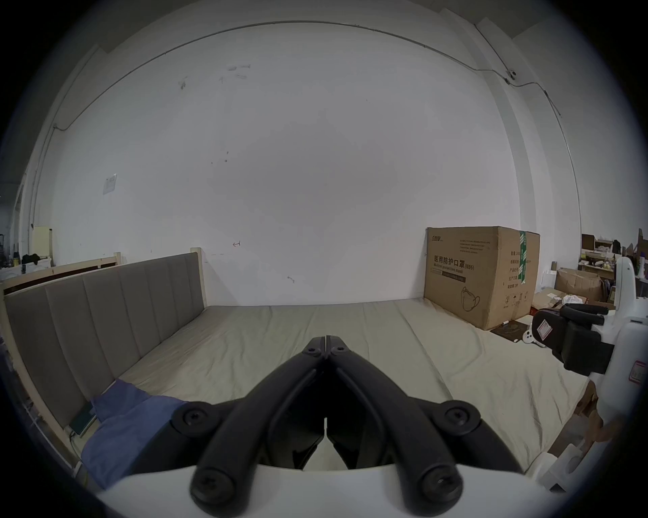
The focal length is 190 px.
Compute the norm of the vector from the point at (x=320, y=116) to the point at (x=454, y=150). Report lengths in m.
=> 1.066 m
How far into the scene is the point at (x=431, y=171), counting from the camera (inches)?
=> 45.1 in
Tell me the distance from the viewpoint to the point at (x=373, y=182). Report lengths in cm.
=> 112.0 cm
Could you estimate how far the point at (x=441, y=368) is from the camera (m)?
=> 0.479 m
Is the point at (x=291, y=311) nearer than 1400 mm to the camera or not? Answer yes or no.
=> yes
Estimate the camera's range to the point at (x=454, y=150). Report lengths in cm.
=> 113.5 cm
